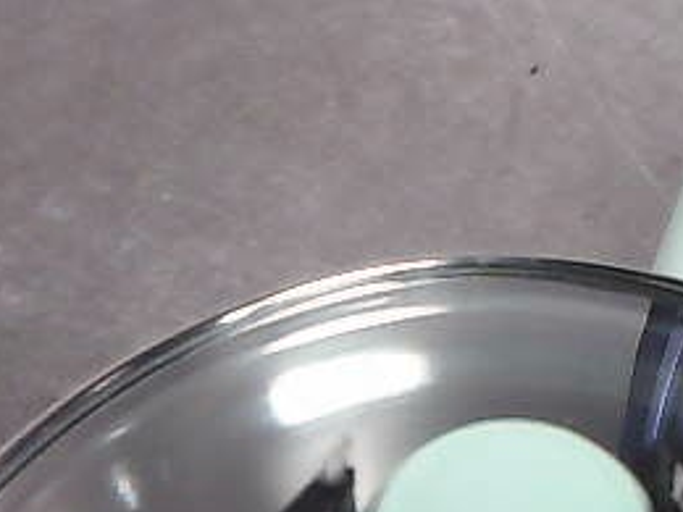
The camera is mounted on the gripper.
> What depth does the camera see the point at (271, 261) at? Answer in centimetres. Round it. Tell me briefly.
Somewhere near 41 centimeters.
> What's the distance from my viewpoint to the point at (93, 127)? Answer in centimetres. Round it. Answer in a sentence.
It's 47 centimeters away.
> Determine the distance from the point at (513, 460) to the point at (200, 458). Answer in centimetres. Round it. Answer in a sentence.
My estimate is 7 centimeters.
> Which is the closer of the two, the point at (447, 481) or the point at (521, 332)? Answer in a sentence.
The nearer one is the point at (447, 481).
